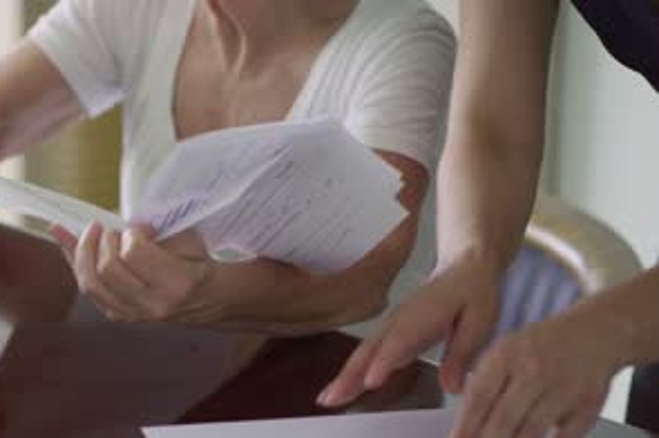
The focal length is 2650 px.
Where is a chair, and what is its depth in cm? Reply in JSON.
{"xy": [561, 264], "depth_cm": 229.1}
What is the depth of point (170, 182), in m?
1.79
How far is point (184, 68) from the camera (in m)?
2.30
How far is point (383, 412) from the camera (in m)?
1.80
